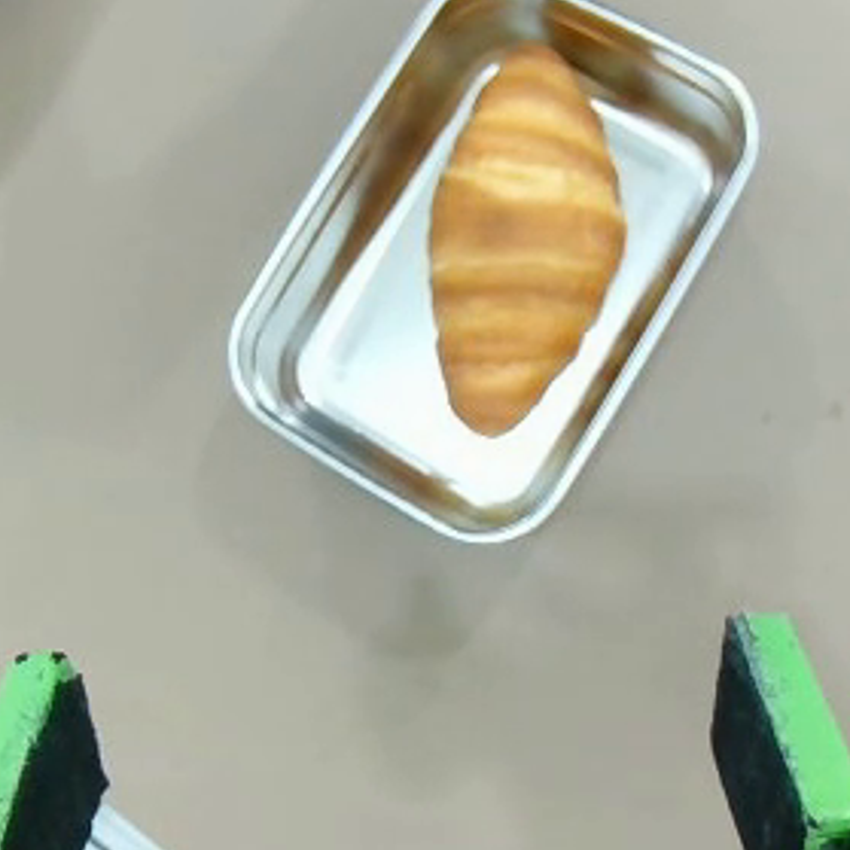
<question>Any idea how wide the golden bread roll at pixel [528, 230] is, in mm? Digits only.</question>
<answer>68</answer>
